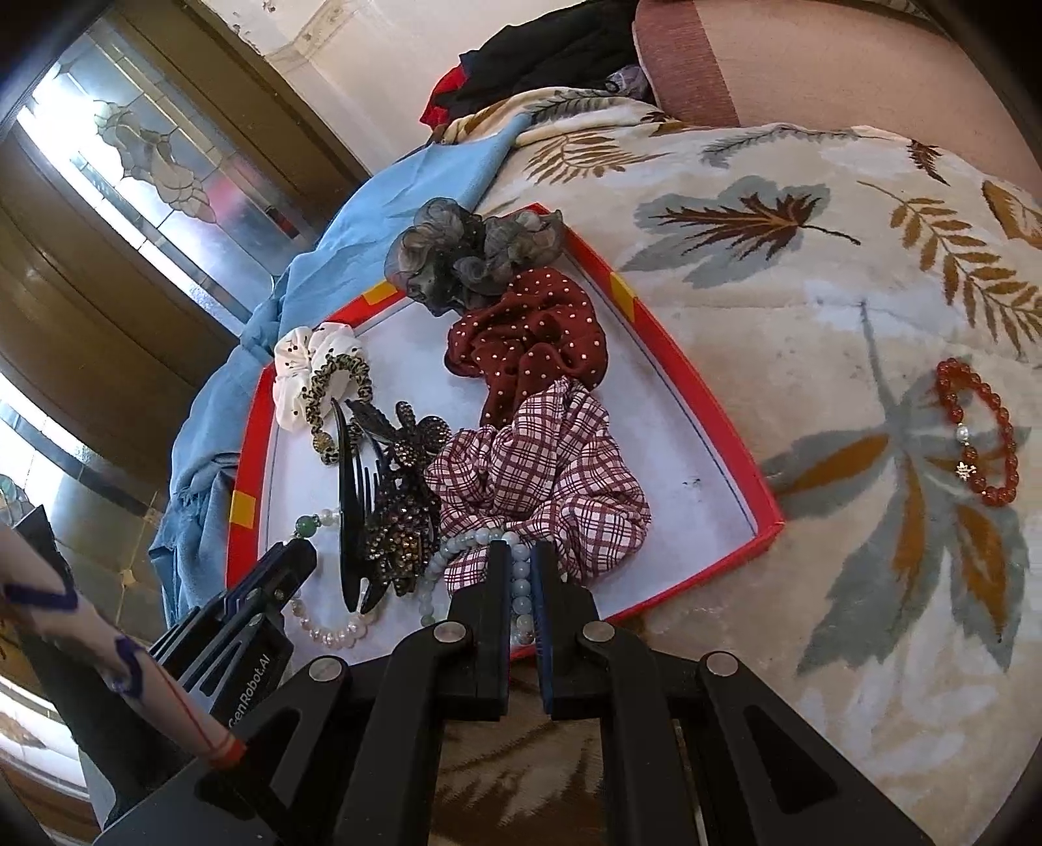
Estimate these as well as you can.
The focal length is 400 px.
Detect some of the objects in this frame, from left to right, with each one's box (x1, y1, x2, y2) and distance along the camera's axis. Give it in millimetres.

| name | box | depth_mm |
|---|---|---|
| light blue cloth | [149, 115, 530, 625] | 231 |
| white scrunchie | [273, 323, 363, 431] | 264 |
| gold black beaded bracelet | [302, 351, 373, 466] | 224 |
| plaid scrunchie | [425, 378, 651, 592] | 134 |
| red polka dot scrunchie | [445, 267, 608, 427] | 158 |

